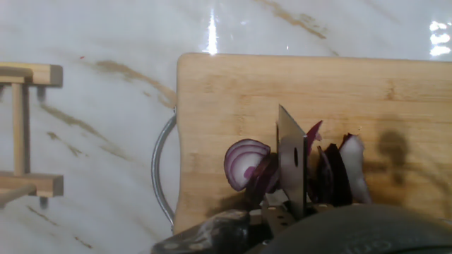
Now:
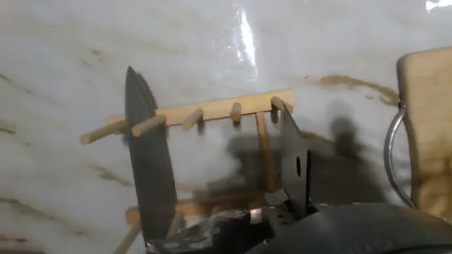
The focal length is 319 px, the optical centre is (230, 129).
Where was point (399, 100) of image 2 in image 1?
[175, 103]
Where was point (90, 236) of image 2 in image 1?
out of view
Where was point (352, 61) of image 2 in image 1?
[133, 52]
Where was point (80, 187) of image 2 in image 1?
out of view
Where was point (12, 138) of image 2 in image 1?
out of view
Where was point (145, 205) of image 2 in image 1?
out of view
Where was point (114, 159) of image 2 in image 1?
out of view
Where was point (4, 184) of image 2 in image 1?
out of view
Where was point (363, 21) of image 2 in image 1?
[149, 12]
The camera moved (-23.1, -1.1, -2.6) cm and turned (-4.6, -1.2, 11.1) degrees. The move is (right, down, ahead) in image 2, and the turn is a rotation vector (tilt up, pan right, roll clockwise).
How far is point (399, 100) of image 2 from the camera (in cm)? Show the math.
Match in image 1: (175, 103)
Lens distortion: small
Without the rotation = (175, 103) rotated by (4.6, 1.2, -11.1) degrees = (175, 88)
Parallax in x = 175 - 399 = -224 px
Pixels from centre = 175 - 230 = -55 px
Depth = (focal length * move right - pixels from centre * move ahead) / parallax = (319 * (-23.1) - (-55) * (-2.6)) / (-224) = (-7368.9 - 143) / (-224) = -7511.9 / (-224) = 33.5 cm
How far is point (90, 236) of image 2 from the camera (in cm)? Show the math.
Match in image 1: out of view, so can't triangulate
Depth by eye ≈ 36.7 cm
